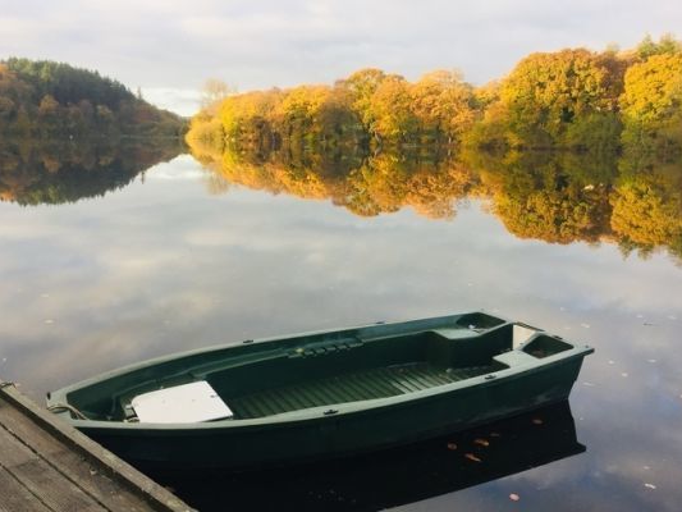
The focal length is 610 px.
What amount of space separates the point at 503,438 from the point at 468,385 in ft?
4.37

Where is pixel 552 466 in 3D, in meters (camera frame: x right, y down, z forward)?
(2.70, 2.69, 7.76)

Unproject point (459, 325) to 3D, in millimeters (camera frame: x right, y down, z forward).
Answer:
(1955, 1145, 9979)

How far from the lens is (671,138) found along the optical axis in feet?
199

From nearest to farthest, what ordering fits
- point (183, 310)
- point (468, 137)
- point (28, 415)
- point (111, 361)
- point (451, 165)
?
point (28, 415), point (111, 361), point (183, 310), point (451, 165), point (468, 137)

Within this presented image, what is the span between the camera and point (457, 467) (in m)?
7.57

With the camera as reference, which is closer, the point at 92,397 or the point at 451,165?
the point at 92,397

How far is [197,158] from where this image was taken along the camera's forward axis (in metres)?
75.2

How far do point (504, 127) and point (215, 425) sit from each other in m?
72.2

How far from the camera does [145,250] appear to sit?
19.0 m

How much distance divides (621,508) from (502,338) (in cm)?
319

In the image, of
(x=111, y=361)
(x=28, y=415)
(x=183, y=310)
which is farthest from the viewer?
(x=183, y=310)

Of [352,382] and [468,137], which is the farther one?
[468,137]

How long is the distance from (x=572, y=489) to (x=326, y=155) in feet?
230

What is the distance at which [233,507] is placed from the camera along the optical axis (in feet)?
21.8

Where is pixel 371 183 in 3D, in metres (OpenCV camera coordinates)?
(2.03, -4.77, 40.03)

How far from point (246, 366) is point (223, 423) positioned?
1.82 m

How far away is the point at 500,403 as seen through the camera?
26.5 feet

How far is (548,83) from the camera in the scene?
70.1 metres

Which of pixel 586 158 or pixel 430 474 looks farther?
pixel 586 158

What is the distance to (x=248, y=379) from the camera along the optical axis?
8.19 metres

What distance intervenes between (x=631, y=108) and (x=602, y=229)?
4817 cm

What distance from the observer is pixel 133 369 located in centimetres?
740
